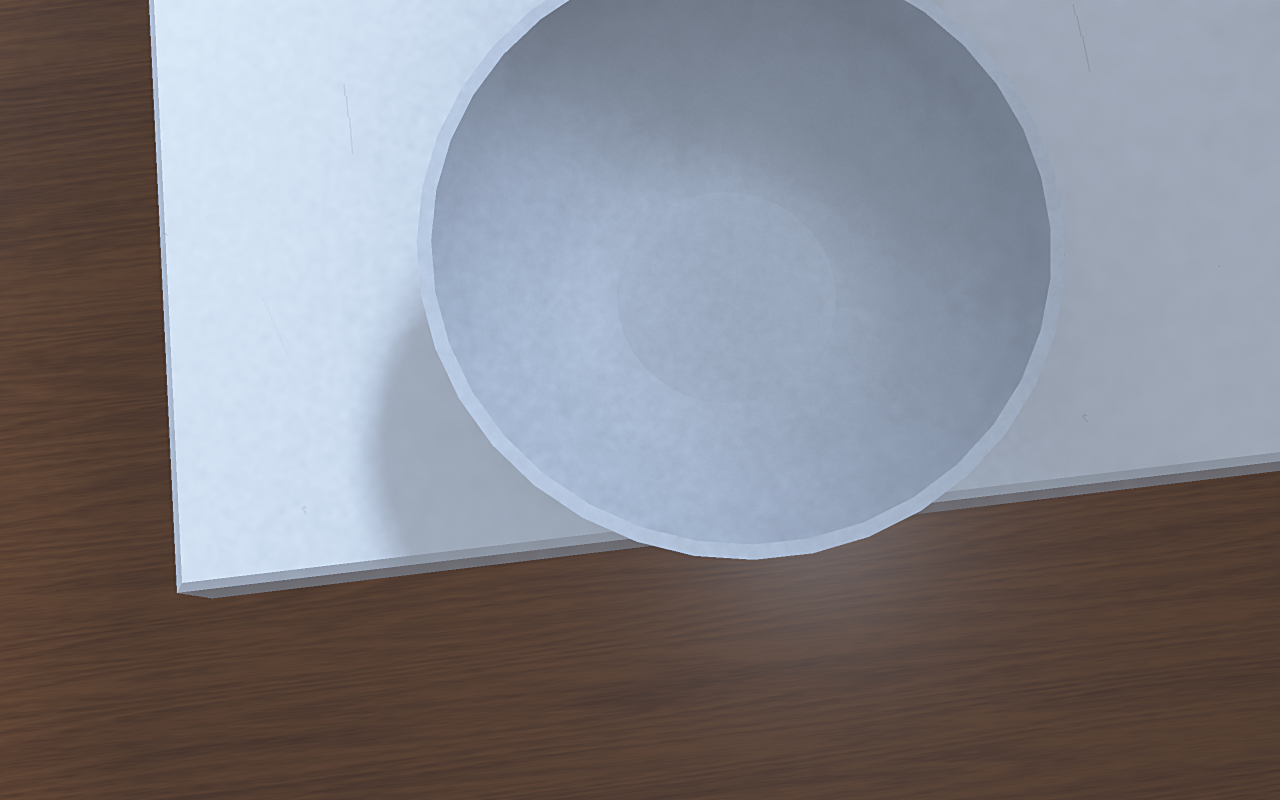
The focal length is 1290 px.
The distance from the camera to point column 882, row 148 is 31 cm.
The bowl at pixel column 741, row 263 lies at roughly 32 cm from the camera.
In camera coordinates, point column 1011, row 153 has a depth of 28 cm.
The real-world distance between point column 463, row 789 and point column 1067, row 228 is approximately 70 cm.
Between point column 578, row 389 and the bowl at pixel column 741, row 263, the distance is 5 cm.
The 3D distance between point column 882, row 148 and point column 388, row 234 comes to 12 cm.
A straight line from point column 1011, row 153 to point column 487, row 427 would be 13 cm long.
